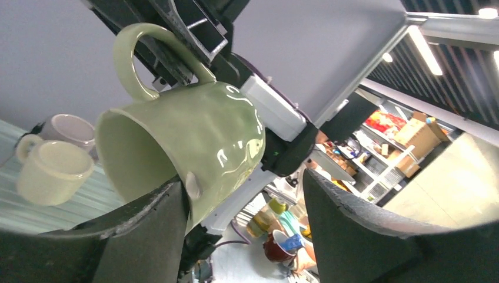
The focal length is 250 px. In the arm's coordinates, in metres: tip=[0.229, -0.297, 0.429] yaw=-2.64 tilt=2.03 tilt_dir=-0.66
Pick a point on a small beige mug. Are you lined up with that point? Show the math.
Small beige mug: pixel (57, 168)
Where the gripper would land if lowered vertically: (240, 181)
Error right in the image ≈ -0.199 m
Error up in the image ≈ 0.268 m
Image right, in the arm's axes = (cos(yaw), sin(yaw)) = (cos(-2.64), sin(-2.64)) = (-0.877, -0.481)
Image up, in the arm's axes = (-sin(yaw), cos(yaw)) = (0.481, -0.877)
Move = error right × image right + error up × image up = -0.199 × (-0.877, -0.481) + 0.268 × (0.481, -0.877) = (0.303, -0.139) m
New position = tip + move = (0.229, -0.297) + (0.303, -0.139) = (0.532, -0.436) m
Distance to move = √(0.303² + (-0.139)²) = 0.333 m
Lined up (within 0.02 m)? 0.333 ≥ 0.02, so no
